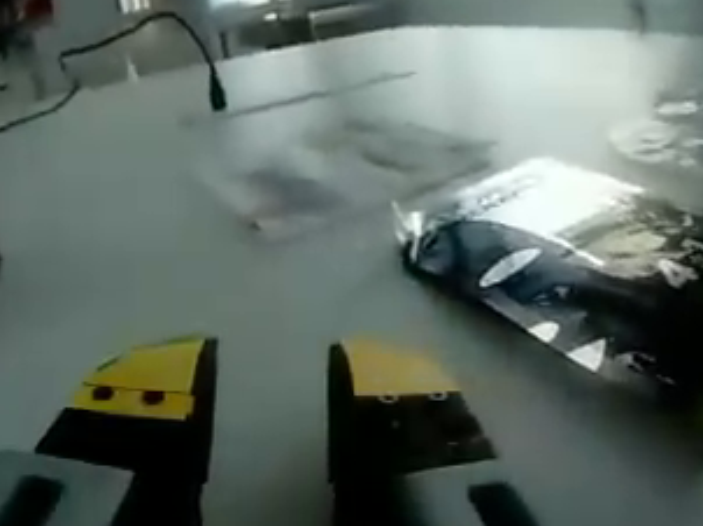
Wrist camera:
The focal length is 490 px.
What's the range from the camera to the surface at (306, 308)? No need to be exact. 0.18 m
The surface at (243, 308): less than 0.3 m from camera? (Y/N) Y
Is the flat glossy black-and-green foil packet seen at (611, 289) nearer than 0.29 m to the camera or not? (Y/N) Y
